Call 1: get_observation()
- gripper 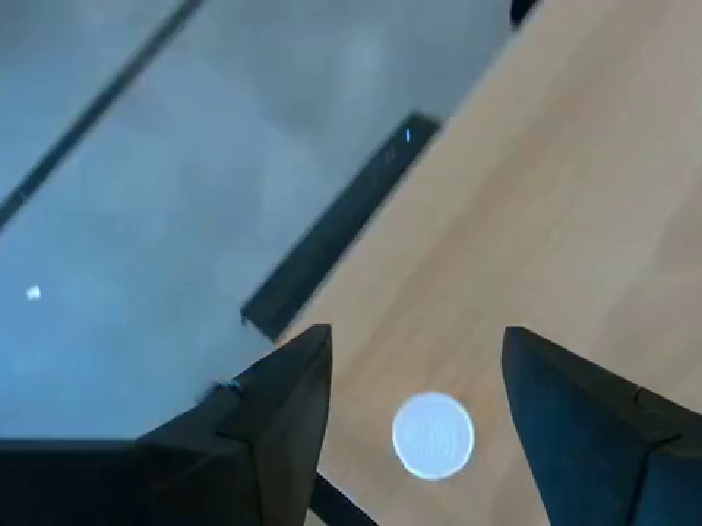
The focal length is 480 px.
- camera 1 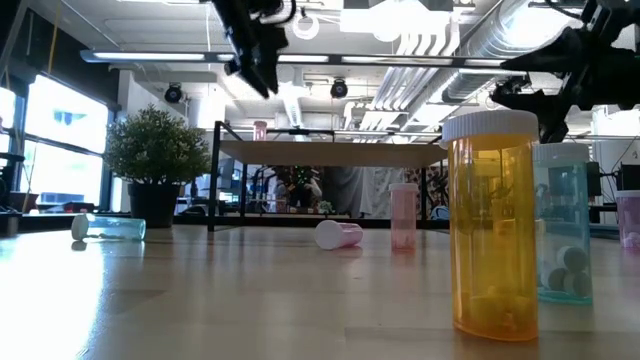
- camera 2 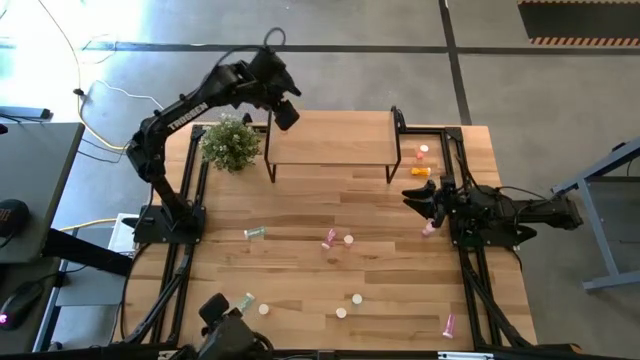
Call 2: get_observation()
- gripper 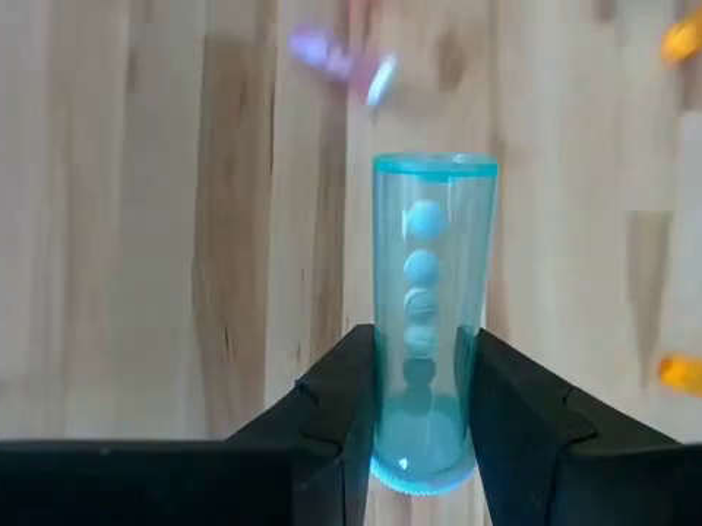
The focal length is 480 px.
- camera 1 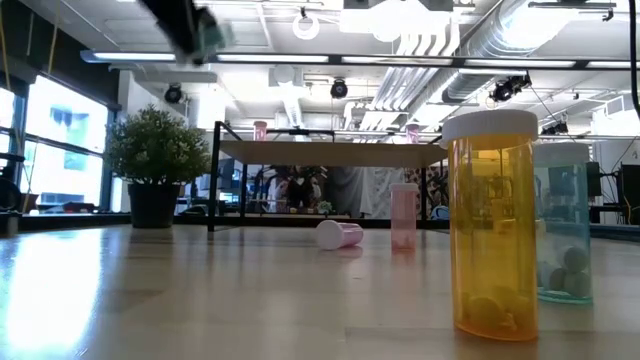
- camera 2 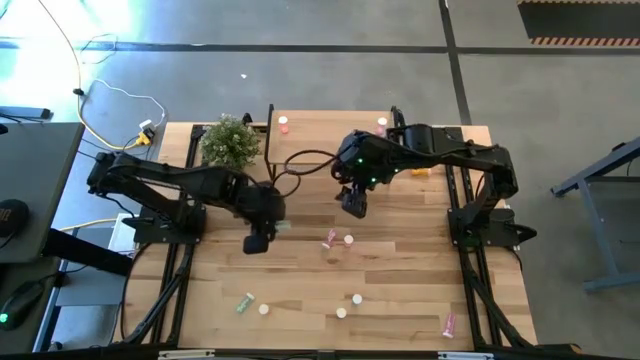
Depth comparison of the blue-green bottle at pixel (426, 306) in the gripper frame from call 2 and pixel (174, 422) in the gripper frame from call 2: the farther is pixel (174, 422) in the gripper frame from call 2.
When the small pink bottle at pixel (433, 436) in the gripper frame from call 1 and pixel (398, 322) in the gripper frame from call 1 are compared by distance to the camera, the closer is the small pink bottle at pixel (433, 436) in the gripper frame from call 1.
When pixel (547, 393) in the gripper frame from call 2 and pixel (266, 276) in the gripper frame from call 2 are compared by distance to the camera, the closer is pixel (547, 393) in the gripper frame from call 2.
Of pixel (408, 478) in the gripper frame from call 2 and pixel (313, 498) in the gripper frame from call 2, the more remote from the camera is pixel (408, 478) in the gripper frame from call 2.
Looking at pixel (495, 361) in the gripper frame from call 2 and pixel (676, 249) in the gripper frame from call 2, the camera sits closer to pixel (495, 361) in the gripper frame from call 2.
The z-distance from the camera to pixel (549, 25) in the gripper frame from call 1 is 9.9 inches.
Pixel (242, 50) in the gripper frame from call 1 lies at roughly 63.1 inches from the camera.
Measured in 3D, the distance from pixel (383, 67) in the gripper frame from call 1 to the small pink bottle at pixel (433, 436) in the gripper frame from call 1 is 57.7 inches.
